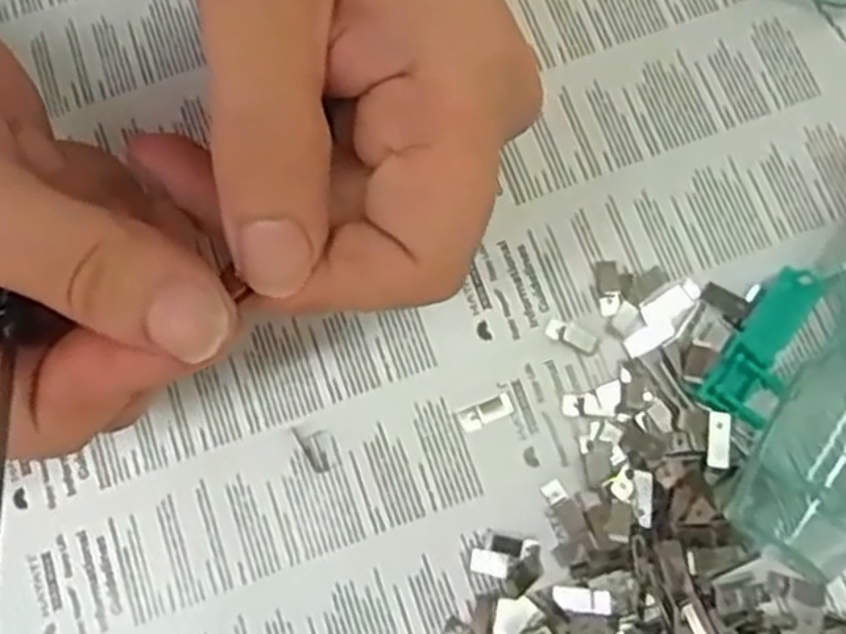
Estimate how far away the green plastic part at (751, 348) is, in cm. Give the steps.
Endpoints: (806, 269), (725, 413)
Physical span ≈ 4.3 cm
Span in the image = √((806 - 725)² + (413 - 269)²) = 165 px
Focal length ≈ 900 px
Distance from the camera = focal length · physical span / span in the image = 900 · 4.3 / 165 = 23.5 cm
